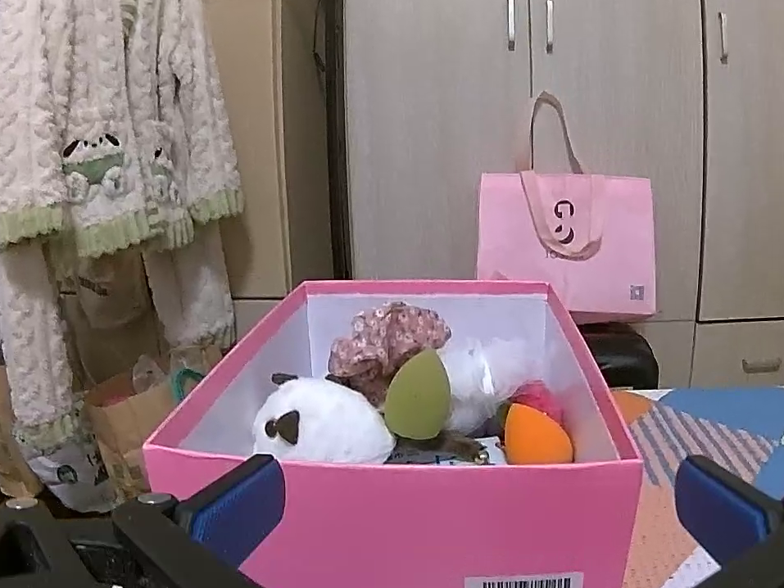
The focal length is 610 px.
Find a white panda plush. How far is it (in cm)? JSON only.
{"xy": [313, 420], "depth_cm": 34.7}
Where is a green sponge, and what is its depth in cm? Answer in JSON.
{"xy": [418, 401], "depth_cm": 37.4}
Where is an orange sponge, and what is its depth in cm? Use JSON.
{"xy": [532, 439], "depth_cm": 37.1}
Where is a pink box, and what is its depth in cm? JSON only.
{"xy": [368, 546], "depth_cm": 23.0}
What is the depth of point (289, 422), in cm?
34.1
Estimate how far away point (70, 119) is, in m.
0.768
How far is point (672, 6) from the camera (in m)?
1.047
